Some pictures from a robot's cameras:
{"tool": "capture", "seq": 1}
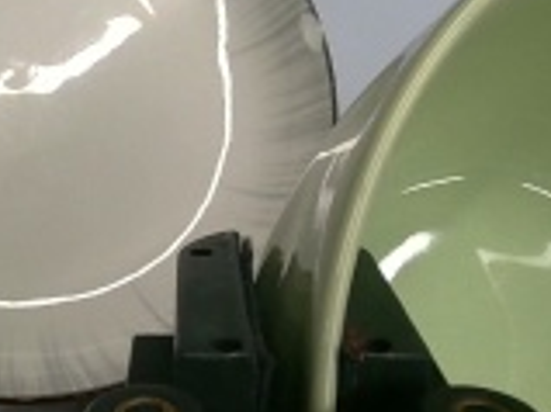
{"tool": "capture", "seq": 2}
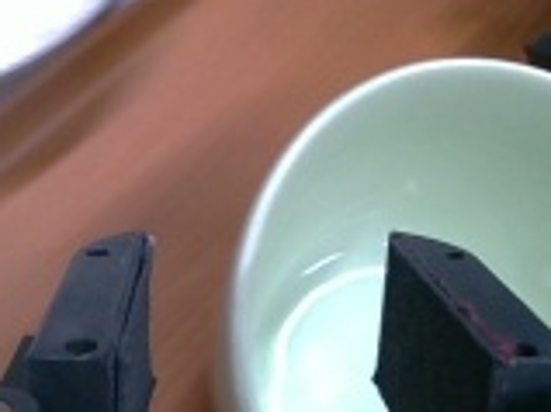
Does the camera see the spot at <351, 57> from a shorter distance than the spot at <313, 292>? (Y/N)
N.
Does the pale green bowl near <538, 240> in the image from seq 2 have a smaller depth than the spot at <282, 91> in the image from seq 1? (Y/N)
Y.
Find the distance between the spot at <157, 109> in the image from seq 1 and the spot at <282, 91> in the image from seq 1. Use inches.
Roughly 2 inches.
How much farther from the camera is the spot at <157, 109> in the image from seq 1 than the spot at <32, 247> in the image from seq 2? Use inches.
3 inches.
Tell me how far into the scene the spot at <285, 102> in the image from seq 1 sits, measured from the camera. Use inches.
Roughly 11 inches.
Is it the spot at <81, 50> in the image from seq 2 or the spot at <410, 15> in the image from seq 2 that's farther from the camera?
The spot at <410, 15> in the image from seq 2.
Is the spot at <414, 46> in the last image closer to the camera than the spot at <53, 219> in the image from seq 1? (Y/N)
N.
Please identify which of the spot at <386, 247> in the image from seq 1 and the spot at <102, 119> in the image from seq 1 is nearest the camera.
The spot at <386, 247> in the image from seq 1.
